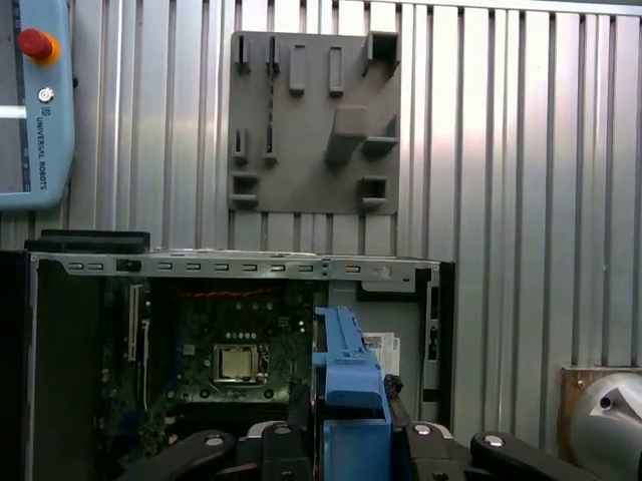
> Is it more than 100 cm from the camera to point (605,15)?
Nope.
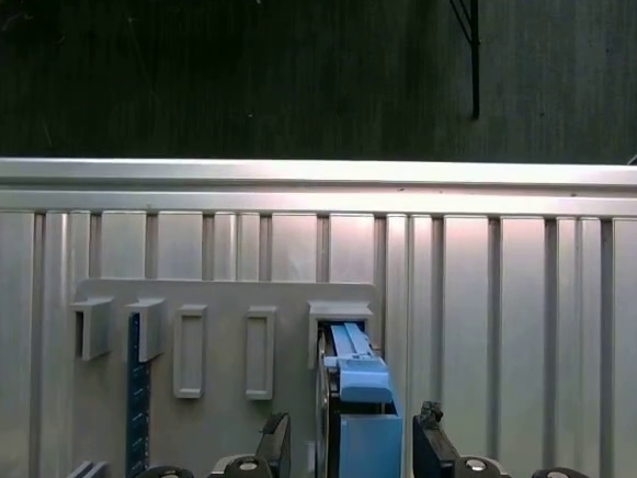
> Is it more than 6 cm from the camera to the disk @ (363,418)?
Yep.
